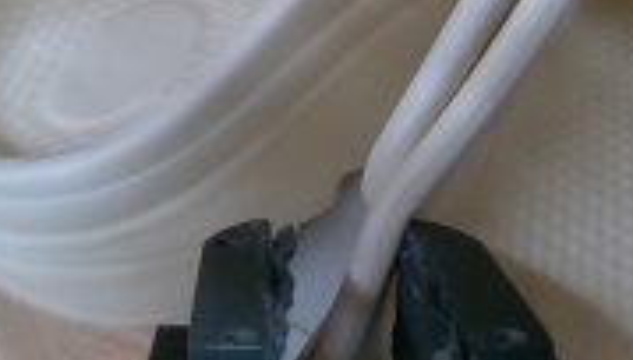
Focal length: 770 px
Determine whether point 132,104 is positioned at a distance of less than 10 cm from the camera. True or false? false
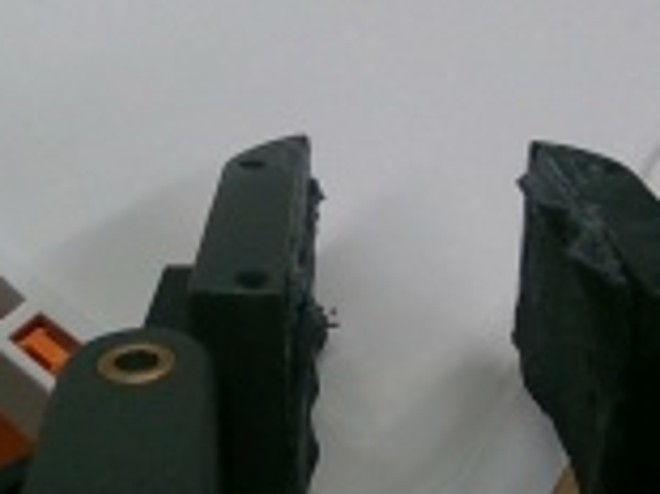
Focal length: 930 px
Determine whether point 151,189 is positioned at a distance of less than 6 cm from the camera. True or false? false
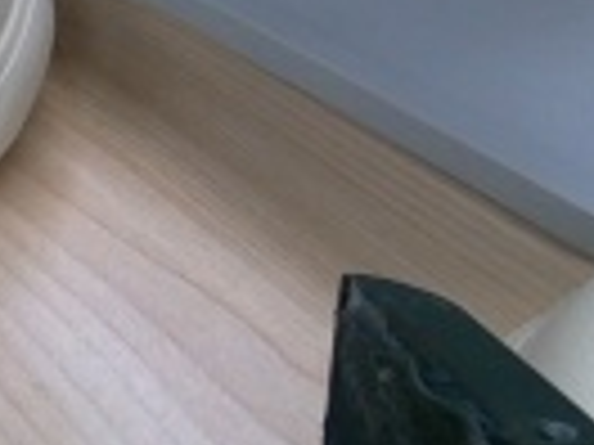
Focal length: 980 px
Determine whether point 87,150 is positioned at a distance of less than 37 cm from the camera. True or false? true
